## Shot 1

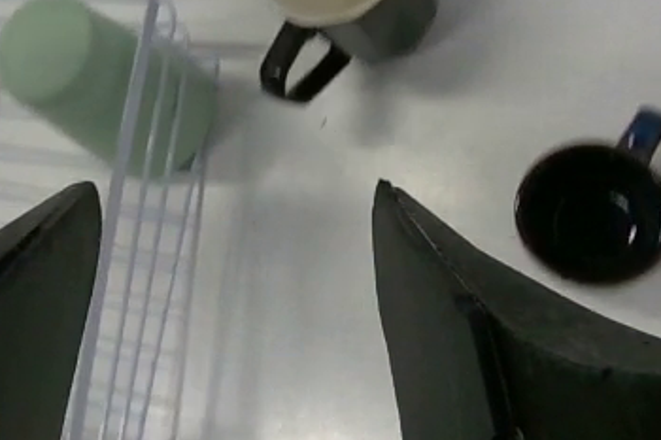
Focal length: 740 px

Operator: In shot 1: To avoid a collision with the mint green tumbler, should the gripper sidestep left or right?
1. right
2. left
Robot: 1
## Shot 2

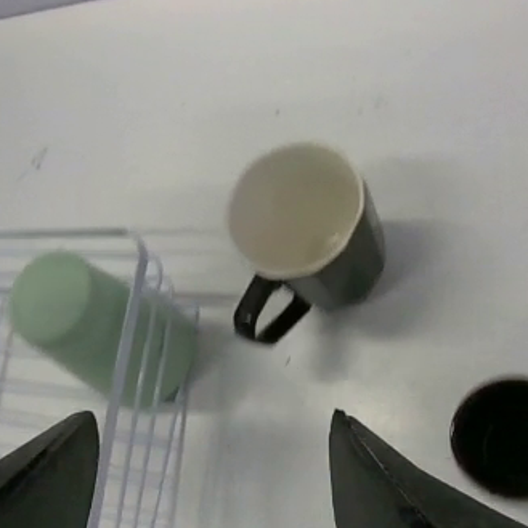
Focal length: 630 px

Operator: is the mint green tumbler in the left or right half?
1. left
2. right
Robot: 1
